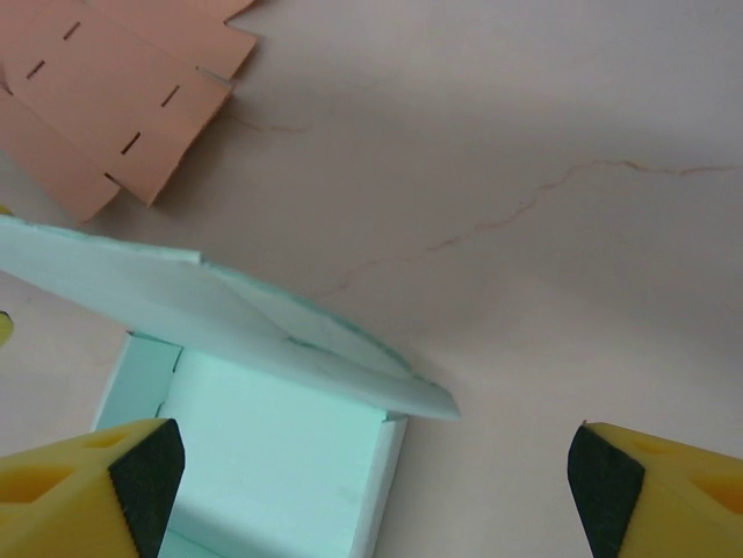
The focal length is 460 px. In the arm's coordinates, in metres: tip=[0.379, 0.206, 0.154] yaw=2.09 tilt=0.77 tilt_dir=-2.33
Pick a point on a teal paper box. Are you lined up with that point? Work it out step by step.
Teal paper box: pixel (268, 459)
Going straight down, the gripper lands at: (451, 419)
Error right in the picture ≈ -0.099 m
Error up in the picture ≈ -0.023 m
Picture right, in the arm's axes = (cos(yaw), sin(yaw)) = (cos(2.09), sin(2.09)) = (-0.496, 0.868)
Picture up, in the arm's axes = (-sin(yaw), cos(yaw)) = (-0.868, -0.496)
Move = error right × picture right + error up × picture up = -0.099 × (-0.496, 0.868) + (-0.023) × (-0.868, -0.496) = (0.069, -0.075) m
Goal = tip + move = (0.379, 0.206) + (0.069, -0.075) = (0.448, 0.131) m
Distance to move = √(0.069² + (-0.075)²) = 0.102 m
Lined up (within 0.02 m)? 0.102 ≥ 0.02, so no
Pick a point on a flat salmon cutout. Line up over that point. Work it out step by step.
Flat salmon cutout: pixel (106, 87)
Going straight down, the gripper lands at: (451, 419)
Error right in the picture ≈ -0.263 m
Error up in the picture ≈ 0.248 m
Picture right, in the arm's axes = (cos(yaw), sin(yaw)) = (cos(2.09), sin(2.09)) = (-0.496, 0.868)
Picture up, in the arm's axes = (-sin(yaw), cos(yaw)) = (-0.868, -0.496)
Move = error right × picture right + error up × picture up = -0.263 × (-0.496, 0.868) + 0.248 × (-0.868, -0.496) = (-0.085, -0.351) m
Goal = tip + move = (0.379, 0.206) + (-0.085, -0.351) = (0.294, -0.145) m
Distance to move = √((-0.085)² + (-0.351)²) = 0.361 m
Lined up before the move (within 0.02 m)? 0.361 ≥ 0.02, so no
